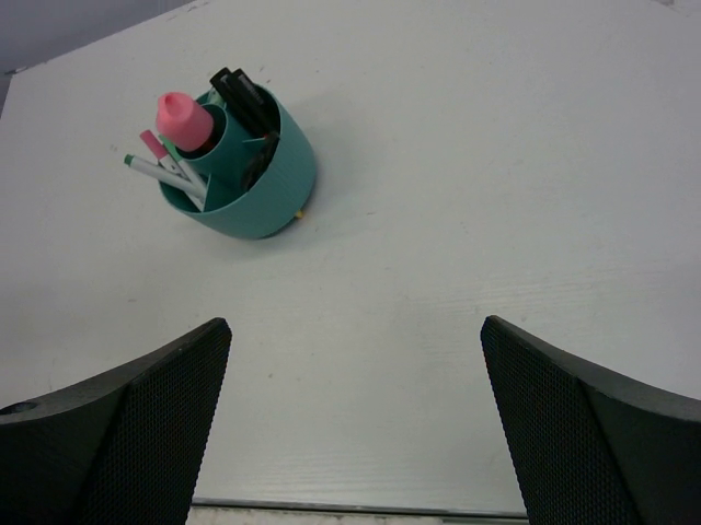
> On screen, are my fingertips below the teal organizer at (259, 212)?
yes
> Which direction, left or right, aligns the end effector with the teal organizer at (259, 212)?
left
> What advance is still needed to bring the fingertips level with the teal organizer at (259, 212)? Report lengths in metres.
0.228 metres
